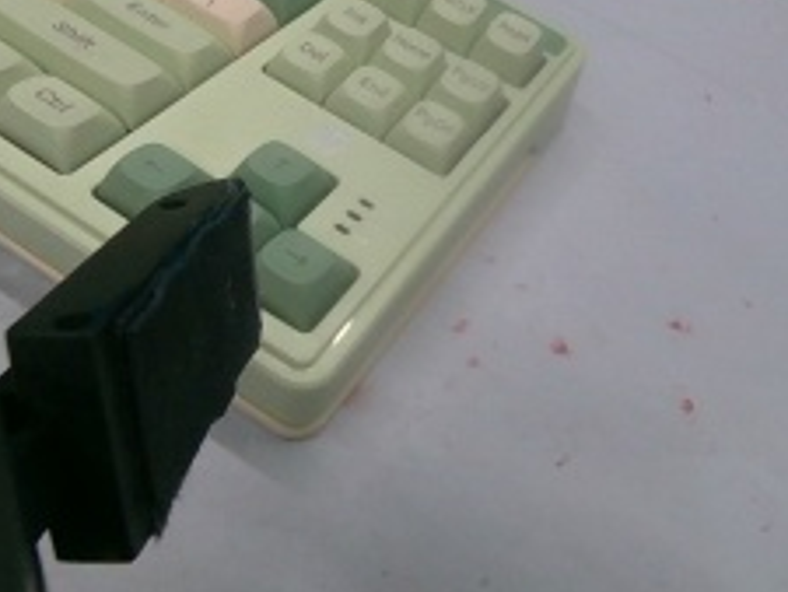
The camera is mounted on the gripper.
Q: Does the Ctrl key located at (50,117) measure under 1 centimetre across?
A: nope
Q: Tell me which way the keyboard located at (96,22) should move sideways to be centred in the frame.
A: right
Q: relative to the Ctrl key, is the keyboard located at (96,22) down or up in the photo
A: up
